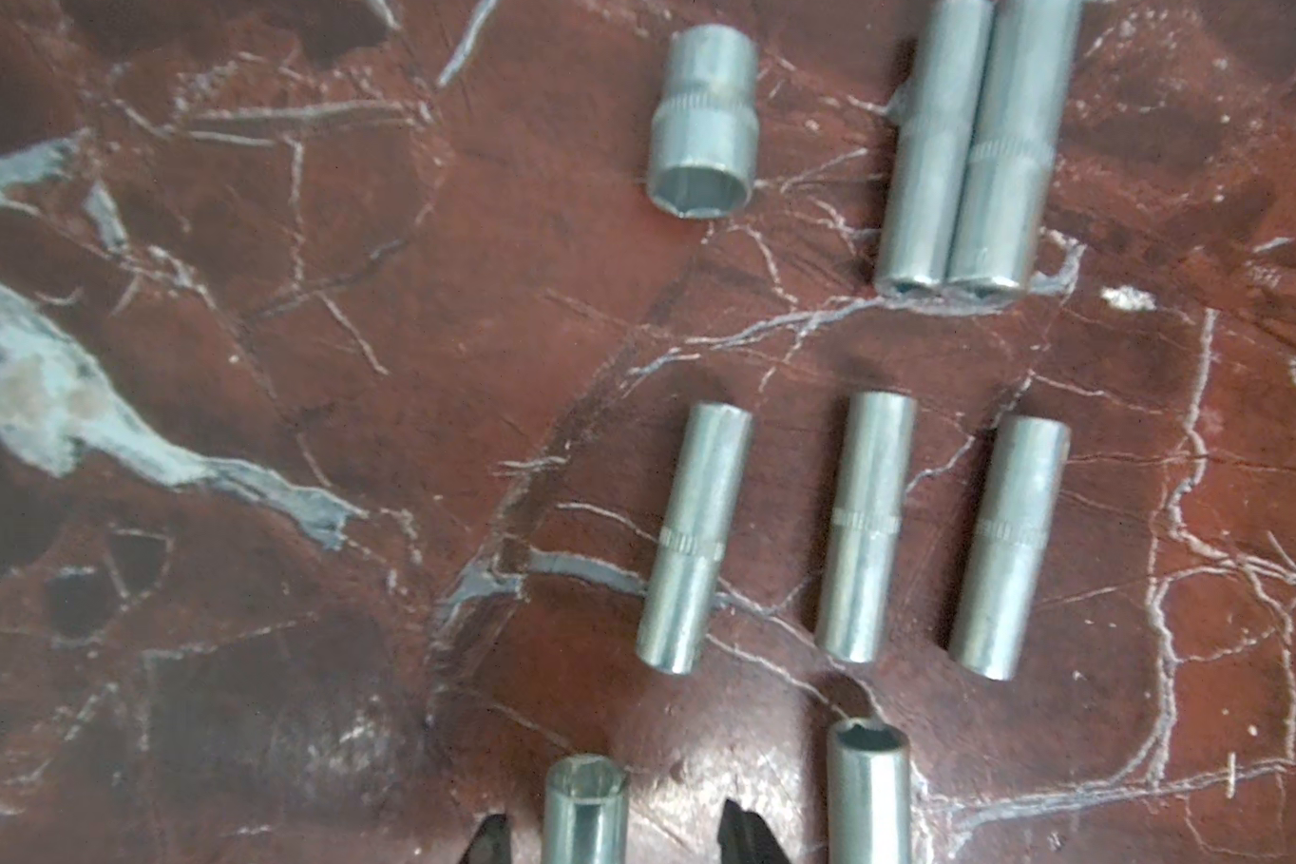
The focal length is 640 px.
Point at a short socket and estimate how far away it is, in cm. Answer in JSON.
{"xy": [707, 129], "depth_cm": 10.0}
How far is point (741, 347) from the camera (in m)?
0.121
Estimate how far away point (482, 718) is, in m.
0.121
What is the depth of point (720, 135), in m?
0.101
